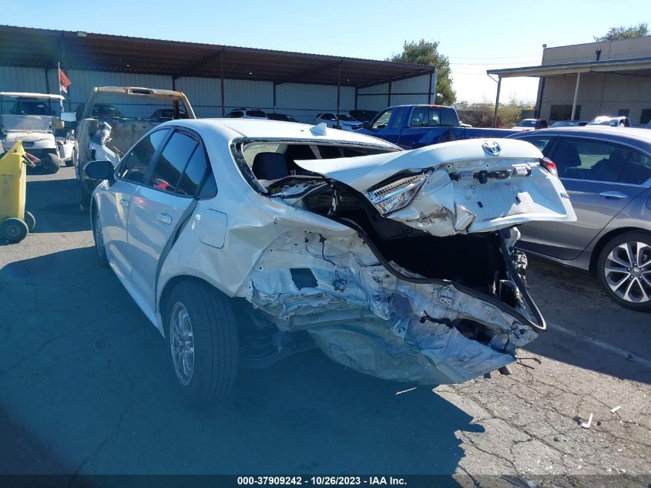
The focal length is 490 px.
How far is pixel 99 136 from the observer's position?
8.62m

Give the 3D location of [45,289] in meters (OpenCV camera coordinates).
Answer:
(-2.85, 0.46, 5.00)

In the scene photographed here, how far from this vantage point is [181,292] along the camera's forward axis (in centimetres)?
307

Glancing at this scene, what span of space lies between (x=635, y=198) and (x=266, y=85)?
2956 centimetres

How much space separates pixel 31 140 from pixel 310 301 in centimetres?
1328

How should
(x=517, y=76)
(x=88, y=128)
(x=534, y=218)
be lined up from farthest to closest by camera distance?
(x=517, y=76), (x=88, y=128), (x=534, y=218)

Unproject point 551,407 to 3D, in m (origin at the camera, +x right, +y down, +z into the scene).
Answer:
(1.56, 1.13, 3.39)

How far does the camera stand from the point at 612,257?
5102 millimetres

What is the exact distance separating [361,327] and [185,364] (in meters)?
1.24

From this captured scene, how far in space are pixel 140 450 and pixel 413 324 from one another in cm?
168

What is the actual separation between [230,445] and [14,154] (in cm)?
555

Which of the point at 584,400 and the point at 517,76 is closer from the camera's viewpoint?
the point at 584,400

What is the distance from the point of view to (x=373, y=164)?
103 inches

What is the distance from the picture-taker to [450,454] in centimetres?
286

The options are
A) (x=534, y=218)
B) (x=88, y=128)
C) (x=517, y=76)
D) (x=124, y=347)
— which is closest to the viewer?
(x=534, y=218)

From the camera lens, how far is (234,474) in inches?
103

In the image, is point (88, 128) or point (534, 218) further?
point (88, 128)

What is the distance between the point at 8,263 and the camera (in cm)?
579

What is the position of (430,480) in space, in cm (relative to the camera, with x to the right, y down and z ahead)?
(56, 127, 263)

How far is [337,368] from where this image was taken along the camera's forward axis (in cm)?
375

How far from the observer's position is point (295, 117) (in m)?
32.9

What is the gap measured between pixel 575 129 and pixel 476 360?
14.4ft

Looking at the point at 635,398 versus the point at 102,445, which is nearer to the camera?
the point at 102,445
